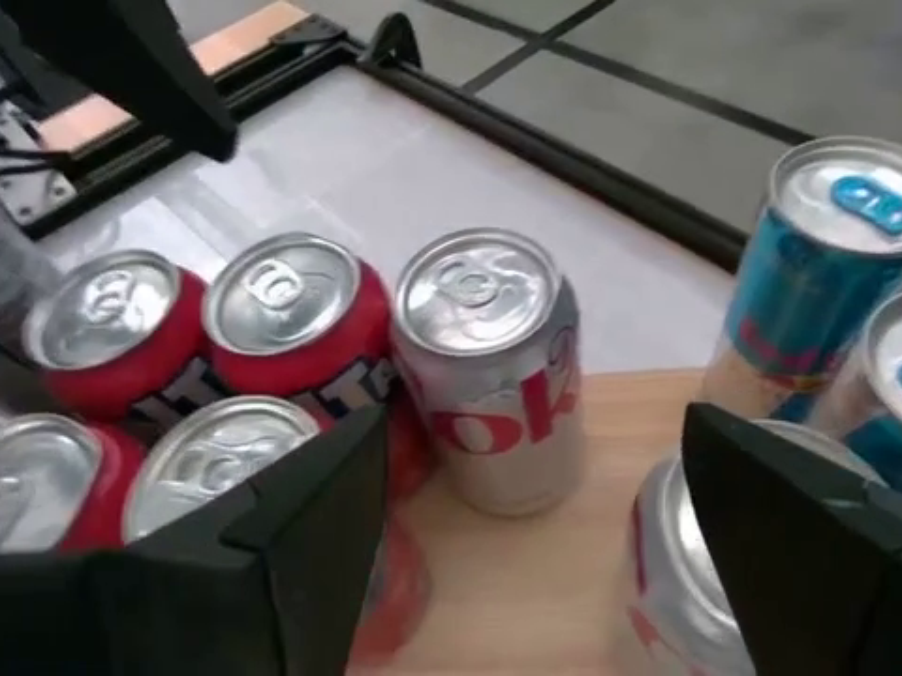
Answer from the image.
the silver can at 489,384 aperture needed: 2.3 in
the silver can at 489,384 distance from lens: 7.4 in
